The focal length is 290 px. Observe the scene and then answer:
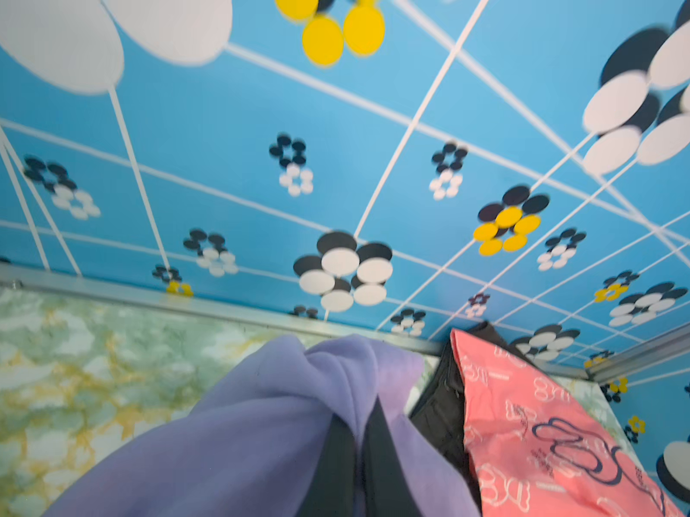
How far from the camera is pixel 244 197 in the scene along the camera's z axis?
13.42 inches

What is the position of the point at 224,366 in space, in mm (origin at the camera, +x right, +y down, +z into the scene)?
(-162, 136, 405)

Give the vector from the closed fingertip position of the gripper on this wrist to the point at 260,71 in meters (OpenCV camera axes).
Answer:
(-0.075, -0.197, 0.147)

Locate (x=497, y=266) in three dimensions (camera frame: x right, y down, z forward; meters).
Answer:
(0.238, 0.010, 0.446)

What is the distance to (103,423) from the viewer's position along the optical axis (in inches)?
12.97

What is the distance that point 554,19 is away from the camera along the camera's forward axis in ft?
0.719

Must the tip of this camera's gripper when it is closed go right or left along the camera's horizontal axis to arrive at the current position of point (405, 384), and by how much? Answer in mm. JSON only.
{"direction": "right", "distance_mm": 20}

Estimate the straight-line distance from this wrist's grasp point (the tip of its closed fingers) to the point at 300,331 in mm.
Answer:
407

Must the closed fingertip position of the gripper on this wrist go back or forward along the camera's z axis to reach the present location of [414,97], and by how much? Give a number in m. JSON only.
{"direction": "forward", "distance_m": 0.165}

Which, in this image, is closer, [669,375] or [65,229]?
[65,229]

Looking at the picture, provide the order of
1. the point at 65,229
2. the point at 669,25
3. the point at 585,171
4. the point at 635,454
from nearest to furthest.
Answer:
the point at 669,25, the point at 585,171, the point at 65,229, the point at 635,454

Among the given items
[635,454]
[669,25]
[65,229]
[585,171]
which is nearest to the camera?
[669,25]

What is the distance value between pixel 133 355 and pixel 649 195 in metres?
0.676

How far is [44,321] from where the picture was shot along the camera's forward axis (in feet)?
1.172

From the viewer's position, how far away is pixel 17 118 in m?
0.269

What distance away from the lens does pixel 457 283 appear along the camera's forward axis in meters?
0.475

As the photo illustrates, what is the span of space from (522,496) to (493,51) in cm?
46.6

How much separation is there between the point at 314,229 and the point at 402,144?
15.0 centimetres

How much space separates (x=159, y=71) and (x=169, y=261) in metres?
0.244

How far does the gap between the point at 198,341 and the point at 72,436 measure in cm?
13.8

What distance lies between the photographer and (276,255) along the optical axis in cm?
41.4

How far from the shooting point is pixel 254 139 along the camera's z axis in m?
0.289

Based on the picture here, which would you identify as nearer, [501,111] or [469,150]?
[501,111]

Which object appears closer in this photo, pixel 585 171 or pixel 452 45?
pixel 452 45

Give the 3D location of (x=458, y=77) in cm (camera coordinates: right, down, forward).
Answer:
(10.2, -15.3, 25.0)

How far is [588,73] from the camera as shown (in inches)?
9.82

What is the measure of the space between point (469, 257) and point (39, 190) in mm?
538
